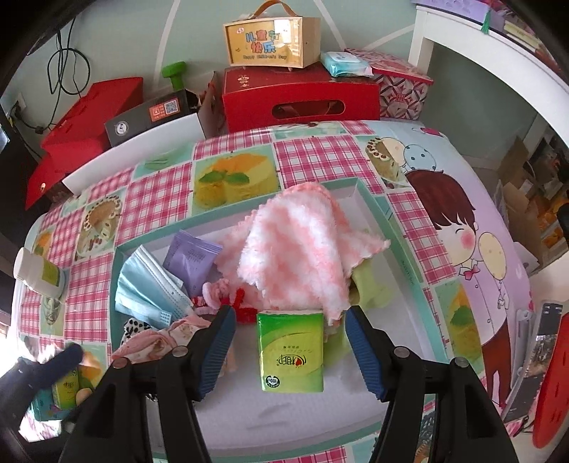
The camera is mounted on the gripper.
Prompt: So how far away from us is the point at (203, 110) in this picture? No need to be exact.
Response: The point at (203, 110) appears at a camera distance of 0.34 meters.

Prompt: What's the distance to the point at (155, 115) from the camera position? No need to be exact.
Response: The image puts the point at (155, 115) at a depth of 0.29 meters.

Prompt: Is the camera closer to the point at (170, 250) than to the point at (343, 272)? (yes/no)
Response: no

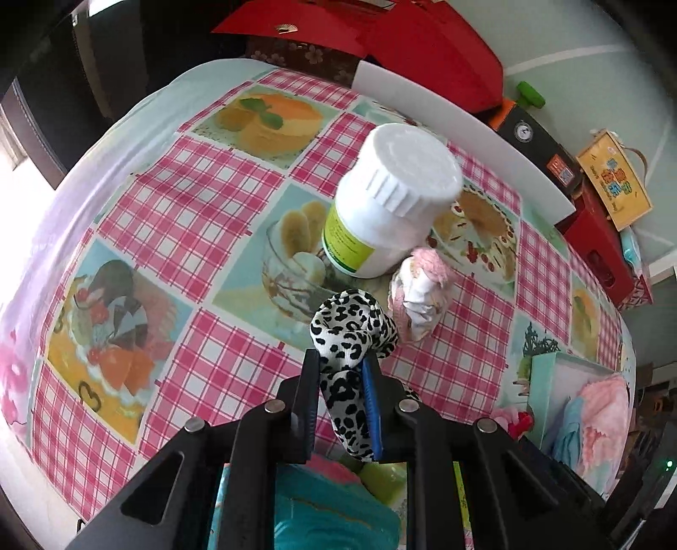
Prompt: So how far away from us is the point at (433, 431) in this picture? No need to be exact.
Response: The point at (433, 431) appears at a camera distance of 0.06 meters.

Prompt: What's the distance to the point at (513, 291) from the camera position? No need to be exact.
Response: The image puts the point at (513, 291) at a depth of 0.22 meters.

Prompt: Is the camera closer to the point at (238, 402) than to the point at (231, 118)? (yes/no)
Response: yes

